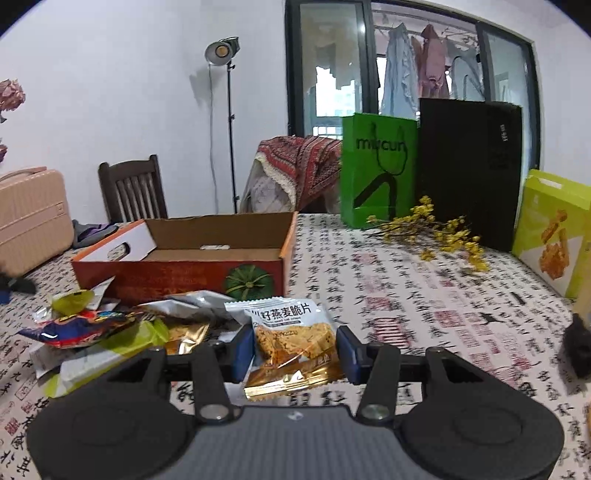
Between the spot at pixel (323, 172) and the spot at pixel (460, 145), what's closest to the camera? Return JSON.

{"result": "spot at pixel (460, 145)"}

which of the spot at pixel (193, 335) and the spot at pixel (468, 83) does the camera see from farther away
Return JSON.

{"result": "spot at pixel (468, 83)"}

The spot at pixel (216, 425) is how far from the camera? Measure in inches. Return JSON.

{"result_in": 2.1}

How far off is the spot at pixel (169, 169) from the spot at pixel (323, 172)? Measure in inches. Return JSON.

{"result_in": 34.2}

